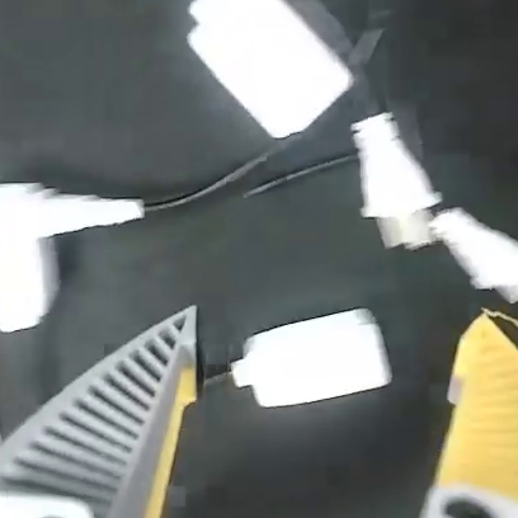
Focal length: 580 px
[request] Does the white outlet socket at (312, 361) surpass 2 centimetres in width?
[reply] yes
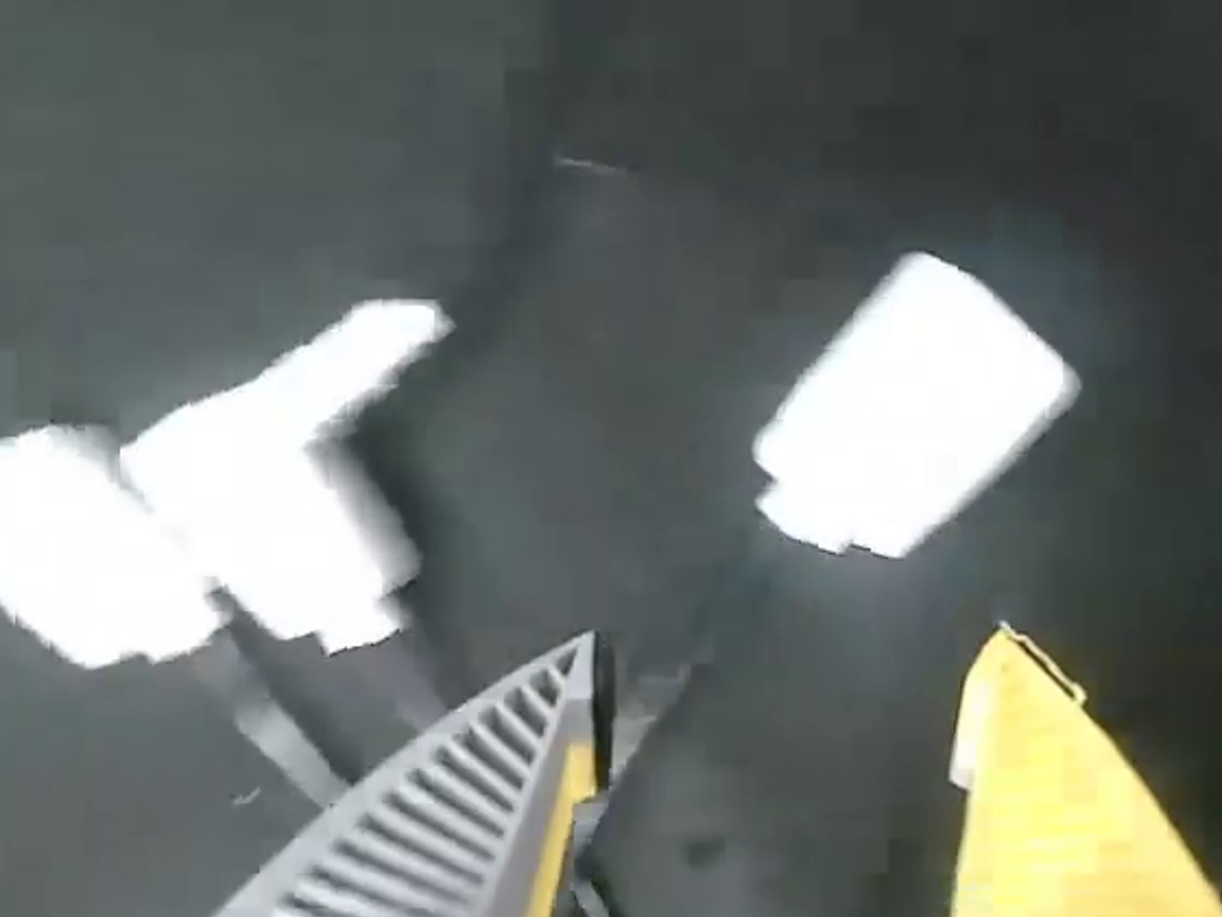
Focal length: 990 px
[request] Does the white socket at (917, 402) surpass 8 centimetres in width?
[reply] no
